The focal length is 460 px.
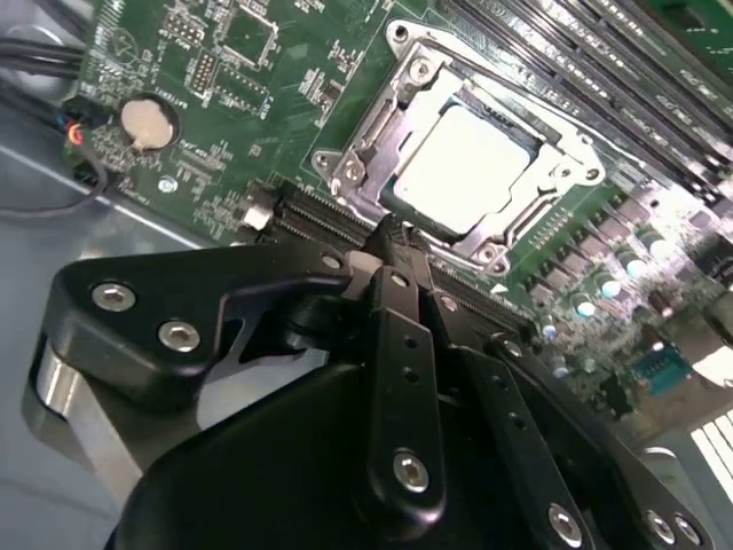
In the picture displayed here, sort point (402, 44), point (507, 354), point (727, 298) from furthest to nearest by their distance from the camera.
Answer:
1. point (727, 298)
2. point (402, 44)
3. point (507, 354)

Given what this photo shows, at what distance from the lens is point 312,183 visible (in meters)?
0.193

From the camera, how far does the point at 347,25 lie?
0.517 feet

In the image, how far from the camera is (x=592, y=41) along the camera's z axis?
153mm

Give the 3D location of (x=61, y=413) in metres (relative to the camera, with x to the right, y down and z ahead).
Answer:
(-0.049, 0.023, 0.073)

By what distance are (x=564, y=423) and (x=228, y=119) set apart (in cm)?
15.7

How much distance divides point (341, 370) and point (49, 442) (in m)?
0.052

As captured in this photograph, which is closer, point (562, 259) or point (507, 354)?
point (507, 354)

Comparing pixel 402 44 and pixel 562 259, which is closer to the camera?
pixel 402 44

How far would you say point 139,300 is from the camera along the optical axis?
7.2 centimetres

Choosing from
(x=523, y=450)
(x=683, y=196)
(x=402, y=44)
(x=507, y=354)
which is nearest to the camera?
(x=523, y=450)

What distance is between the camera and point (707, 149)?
6.68 inches

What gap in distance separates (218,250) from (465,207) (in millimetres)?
119

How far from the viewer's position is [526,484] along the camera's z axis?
0.068 metres

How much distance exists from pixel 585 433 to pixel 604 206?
0.412 feet

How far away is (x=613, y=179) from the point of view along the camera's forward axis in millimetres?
183

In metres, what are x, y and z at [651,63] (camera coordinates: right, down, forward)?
(0.100, -0.073, 0.156)

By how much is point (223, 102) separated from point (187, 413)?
0.139 m

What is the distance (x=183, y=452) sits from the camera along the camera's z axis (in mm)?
59

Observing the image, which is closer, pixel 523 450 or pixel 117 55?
pixel 523 450

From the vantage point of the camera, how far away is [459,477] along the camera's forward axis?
73 mm

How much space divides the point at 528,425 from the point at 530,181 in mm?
120

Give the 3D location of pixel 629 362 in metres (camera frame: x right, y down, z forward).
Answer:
(0.141, 0.048, 0.241)
